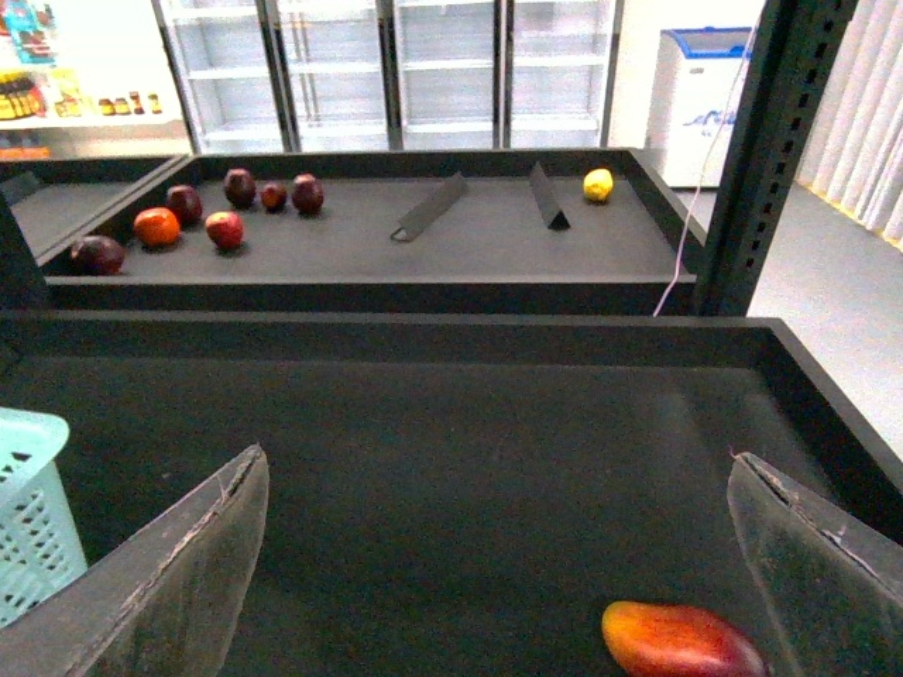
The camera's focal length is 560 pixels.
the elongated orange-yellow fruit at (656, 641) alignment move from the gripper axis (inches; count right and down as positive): [+6, +14]
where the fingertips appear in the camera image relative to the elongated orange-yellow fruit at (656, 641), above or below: above
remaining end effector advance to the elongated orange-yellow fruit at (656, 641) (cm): 18
